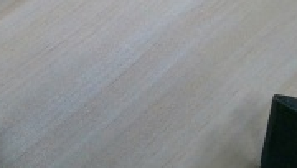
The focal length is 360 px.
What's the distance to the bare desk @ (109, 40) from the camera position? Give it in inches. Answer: approximately 5.3 in
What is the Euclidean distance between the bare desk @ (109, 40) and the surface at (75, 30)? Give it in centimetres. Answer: approximately 1.4 cm
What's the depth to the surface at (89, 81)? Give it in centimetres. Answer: approximately 12.5 cm
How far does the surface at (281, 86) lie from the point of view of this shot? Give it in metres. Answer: approximately 0.134 m
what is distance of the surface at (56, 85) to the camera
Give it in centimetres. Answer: approximately 12.2 cm
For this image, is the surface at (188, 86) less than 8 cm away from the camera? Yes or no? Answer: no
